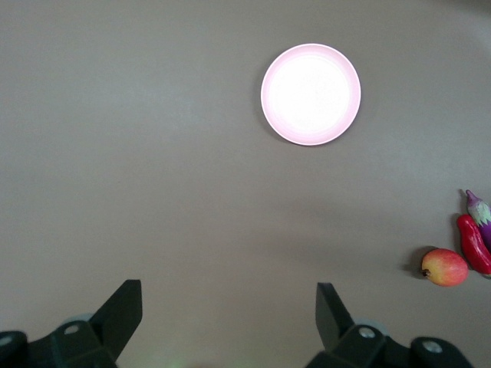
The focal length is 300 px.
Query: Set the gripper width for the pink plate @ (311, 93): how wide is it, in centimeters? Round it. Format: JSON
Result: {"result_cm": 20}
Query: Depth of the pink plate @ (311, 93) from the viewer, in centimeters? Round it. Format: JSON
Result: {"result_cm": 61}
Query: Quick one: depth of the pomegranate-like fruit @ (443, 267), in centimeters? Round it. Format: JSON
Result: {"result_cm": 60}
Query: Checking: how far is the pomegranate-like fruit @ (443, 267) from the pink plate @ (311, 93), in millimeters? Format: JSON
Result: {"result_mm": 442}
